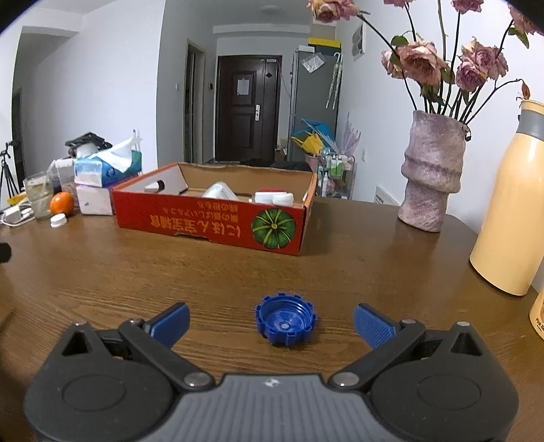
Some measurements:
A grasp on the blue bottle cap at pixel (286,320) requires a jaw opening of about 0.054 metres.
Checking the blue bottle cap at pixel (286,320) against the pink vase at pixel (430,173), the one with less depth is the blue bottle cap.
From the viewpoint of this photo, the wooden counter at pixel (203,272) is 0.304 metres away.
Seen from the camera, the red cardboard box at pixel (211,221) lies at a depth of 0.349 metres.
